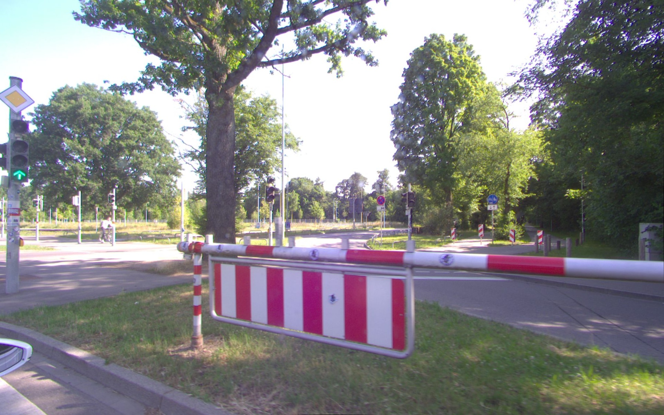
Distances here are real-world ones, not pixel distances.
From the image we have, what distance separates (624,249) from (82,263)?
22920mm

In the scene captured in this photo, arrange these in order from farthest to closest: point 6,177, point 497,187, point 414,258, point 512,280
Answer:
point 497,187, point 414,258, point 512,280, point 6,177

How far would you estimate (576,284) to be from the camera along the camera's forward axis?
29.0 feet

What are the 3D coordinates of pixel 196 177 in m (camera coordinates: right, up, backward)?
(-12.17, 3.11, -30.45)

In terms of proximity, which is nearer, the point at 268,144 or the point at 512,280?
the point at 512,280

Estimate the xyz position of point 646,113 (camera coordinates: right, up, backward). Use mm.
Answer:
(9225, 2845, -9979)

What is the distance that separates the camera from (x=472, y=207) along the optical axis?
4974cm

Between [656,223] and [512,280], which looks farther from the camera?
[656,223]

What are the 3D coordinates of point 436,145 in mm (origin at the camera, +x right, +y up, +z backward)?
(12197, 7736, -39860)

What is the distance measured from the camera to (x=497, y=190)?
80.9 feet

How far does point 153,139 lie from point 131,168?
5.08 metres

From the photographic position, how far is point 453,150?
32.2 m

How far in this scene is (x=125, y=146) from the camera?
144 feet

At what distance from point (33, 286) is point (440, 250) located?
17.6 metres

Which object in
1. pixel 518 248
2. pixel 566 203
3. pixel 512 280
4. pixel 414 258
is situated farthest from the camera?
pixel 566 203

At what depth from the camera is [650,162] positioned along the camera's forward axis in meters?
14.9

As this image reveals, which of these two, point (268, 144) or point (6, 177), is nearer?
point (6, 177)

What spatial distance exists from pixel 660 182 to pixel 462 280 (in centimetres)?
825

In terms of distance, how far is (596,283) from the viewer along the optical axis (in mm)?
8726

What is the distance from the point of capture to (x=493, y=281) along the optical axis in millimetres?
9793

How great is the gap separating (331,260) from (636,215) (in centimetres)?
1152

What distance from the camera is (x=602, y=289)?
8174mm

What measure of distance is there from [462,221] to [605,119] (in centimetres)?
4231
